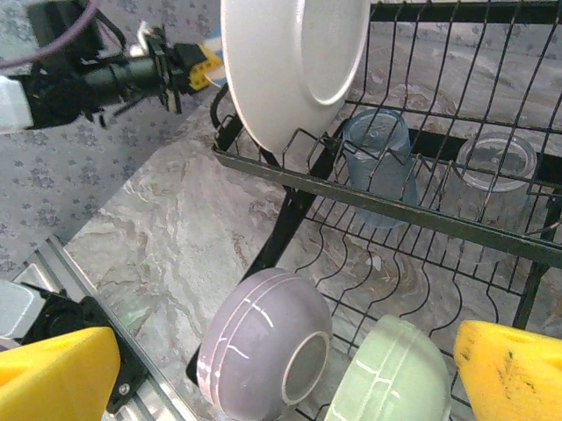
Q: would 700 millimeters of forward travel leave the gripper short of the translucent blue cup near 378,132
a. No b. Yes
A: a. No
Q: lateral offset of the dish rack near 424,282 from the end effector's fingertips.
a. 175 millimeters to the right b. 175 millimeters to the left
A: a. 175 millimeters to the right
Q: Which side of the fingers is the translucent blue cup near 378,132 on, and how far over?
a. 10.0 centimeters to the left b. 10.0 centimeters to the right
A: b. 10.0 centimeters to the right
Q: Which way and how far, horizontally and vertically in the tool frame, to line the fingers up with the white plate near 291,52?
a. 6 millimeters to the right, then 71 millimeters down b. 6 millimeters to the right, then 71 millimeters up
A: b. 6 millimeters to the right, then 71 millimeters up
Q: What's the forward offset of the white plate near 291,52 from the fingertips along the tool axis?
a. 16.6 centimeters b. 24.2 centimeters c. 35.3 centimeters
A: a. 16.6 centimeters
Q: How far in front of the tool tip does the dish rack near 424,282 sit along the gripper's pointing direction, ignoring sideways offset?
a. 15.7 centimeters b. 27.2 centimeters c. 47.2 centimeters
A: b. 27.2 centimeters
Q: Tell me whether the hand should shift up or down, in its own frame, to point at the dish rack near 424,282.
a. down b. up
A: a. down
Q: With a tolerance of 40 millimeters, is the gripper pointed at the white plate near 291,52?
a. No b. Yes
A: a. No
